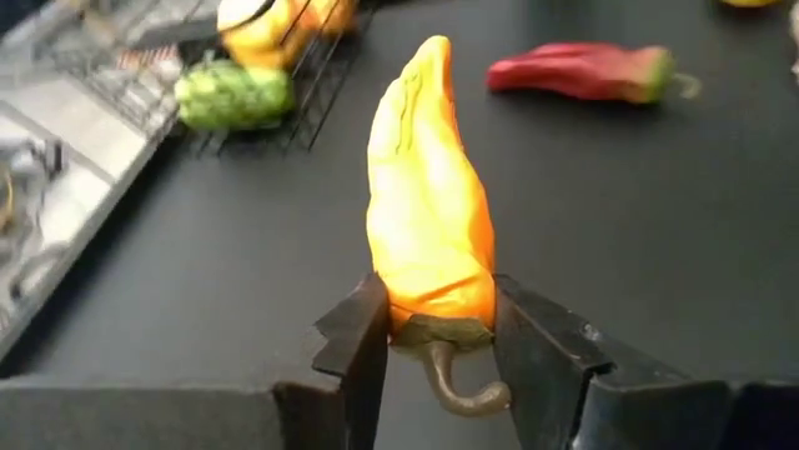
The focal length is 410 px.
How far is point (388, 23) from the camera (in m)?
0.442
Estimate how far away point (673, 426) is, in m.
0.042
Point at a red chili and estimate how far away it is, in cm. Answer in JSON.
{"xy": [587, 71], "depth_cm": 27.2}
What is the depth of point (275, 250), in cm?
28.9
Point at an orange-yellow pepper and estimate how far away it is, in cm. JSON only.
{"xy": [428, 199], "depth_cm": 11.2}
